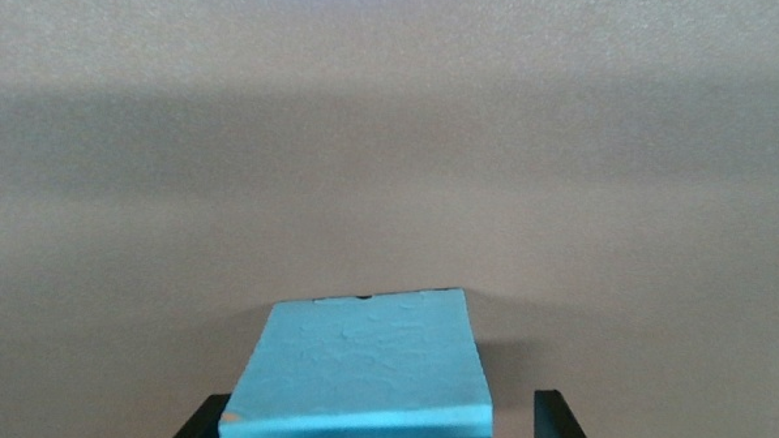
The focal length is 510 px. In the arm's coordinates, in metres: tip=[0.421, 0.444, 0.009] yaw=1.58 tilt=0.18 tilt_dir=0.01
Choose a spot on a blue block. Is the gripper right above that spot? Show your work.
Blue block: at (358, 420)
Where the gripper would land: (387, 398)
Offset right in the image: about -0.003 m
Offset up in the image: about 0.029 m (as if seen from straight overhead; perspective puts the point's pixel below the landing spot)
Image right, in the arm's axes = (cos(yaw), sin(yaw)) = (cos(1.58), sin(1.58)) = (-0.009, 1.000)
Image up, in the arm's axes = (-sin(yaw), cos(yaw)) = (-1.000, -0.009)
Move = offset right * image right + offset up * image up = -0.003 * (-0.009, 1.000) + 0.029 * (-1.000, -0.009) = (-0.029, -0.003) m
Goal = tip + move = (0.421, 0.444) + (-0.029, -0.003) = (0.392, 0.441) m
Distance to move = sqrt((-0.029)^2 + (-0.003)^2) = 0.029 m
Lined up (within 0.02 m)? 0.029 >= 0.02, so no
